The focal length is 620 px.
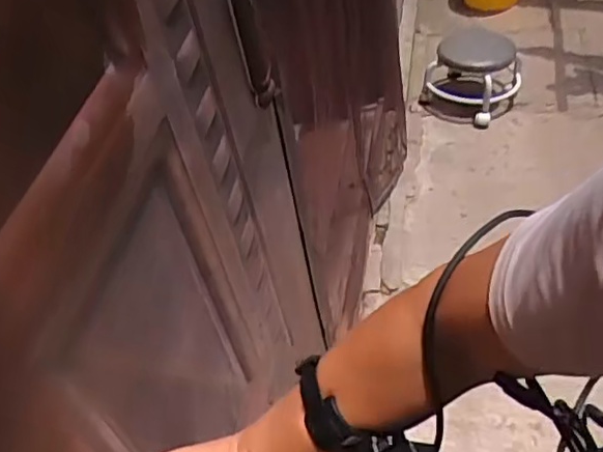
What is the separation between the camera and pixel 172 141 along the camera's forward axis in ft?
1.928

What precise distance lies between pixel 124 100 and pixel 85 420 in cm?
25.8

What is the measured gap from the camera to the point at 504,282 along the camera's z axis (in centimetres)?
34.5

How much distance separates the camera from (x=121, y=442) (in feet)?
1.780

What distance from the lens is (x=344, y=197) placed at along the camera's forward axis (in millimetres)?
1838

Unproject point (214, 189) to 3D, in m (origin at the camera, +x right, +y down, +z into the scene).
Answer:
(-0.101, -0.043, 0.715)

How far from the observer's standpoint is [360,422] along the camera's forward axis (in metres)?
0.455

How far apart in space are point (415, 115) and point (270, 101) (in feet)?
5.244

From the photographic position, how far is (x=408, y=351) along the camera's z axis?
0.421 meters

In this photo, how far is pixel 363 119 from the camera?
2.304m

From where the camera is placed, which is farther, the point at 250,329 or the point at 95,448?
the point at 250,329

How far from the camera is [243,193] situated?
81.1 centimetres

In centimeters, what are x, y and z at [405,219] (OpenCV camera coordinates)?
(31.7, -2.3, 193.8)

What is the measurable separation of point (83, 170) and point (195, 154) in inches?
7.99

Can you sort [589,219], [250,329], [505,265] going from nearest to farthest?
[589,219]
[505,265]
[250,329]

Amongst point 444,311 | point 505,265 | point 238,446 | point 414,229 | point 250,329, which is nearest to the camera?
point 505,265

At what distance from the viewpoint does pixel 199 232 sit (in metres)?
0.679

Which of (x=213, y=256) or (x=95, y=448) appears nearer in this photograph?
(x=95, y=448)

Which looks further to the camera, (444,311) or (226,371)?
(226,371)

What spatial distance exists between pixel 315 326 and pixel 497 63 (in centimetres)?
145.7

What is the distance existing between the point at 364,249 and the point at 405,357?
4.224ft

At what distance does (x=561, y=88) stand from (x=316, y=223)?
4.816ft

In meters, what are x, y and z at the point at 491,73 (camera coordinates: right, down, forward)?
(0.707, -0.572, 2.341)
